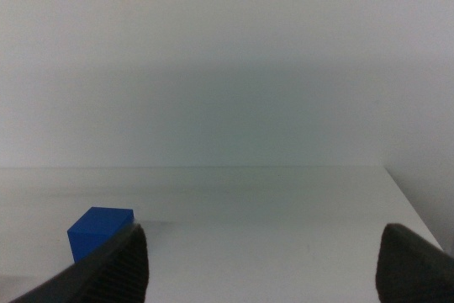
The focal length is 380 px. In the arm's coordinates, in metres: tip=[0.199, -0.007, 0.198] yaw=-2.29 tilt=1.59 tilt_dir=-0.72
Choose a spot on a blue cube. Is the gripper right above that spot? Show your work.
Blue cube: at (98, 233)
Going straight down, the gripper lands: below the picture
Error right in the picture ~ -0.157 m
Error up in the picture ~ 0.237 m
Picture right, in the arm's axes = (cos(yaw), sin(yaw)) = (cos(-2.29), sin(-2.29)) = (-0.659, -0.752)
Picture up, in the arm's axes = (-sin(yaw), cos(yaw)) = (0.752, -0.659)
Move = error right * picture right + error up * picture up = -0.157 * (-0.659, -0.752) + 0.237 * (0.752, -0.659) = (0.282, -0.038) m
Goal = tip + move = (0.199, -0.007) + (0.282, -0.038) = (0.481, -0.045) m
Distance to move = sqrt(0.282**2 + (-0.038)**2) = 0.285 m
Lined up (within 0.02 m)? 0.285 >= 0.02, so no
